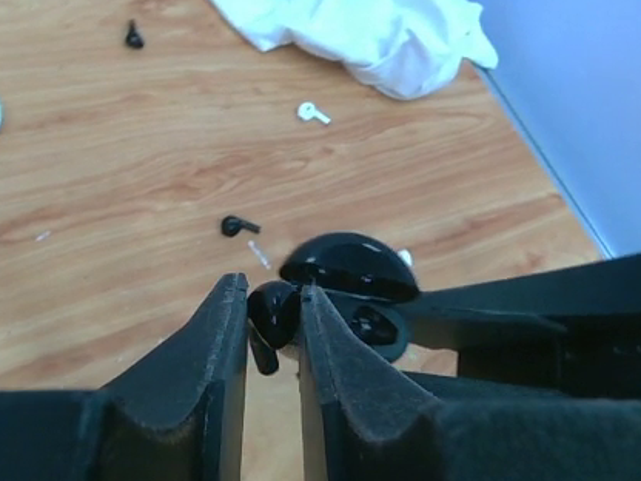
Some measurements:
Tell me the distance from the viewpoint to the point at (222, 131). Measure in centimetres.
The point at (222, 131) sits about 49.9 cm away.

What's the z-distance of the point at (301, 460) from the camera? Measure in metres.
Somewhere near 0.403 m.

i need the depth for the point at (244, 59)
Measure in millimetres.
Somewhere near 550 mm.

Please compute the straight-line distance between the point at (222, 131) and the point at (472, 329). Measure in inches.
Approximately 13.1 in.

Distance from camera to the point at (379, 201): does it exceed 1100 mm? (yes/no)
No

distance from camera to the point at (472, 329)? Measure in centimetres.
I'd say 22.3 cm.

